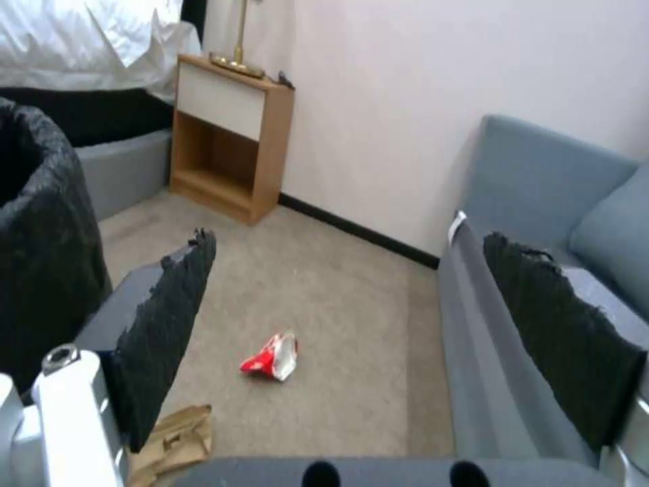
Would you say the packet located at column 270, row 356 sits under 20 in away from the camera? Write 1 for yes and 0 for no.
0
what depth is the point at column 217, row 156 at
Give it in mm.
about 1642 mm
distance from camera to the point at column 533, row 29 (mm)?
about 1280 mm
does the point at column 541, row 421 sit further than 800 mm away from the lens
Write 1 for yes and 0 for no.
0
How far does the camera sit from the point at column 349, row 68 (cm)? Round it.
about 148 cm
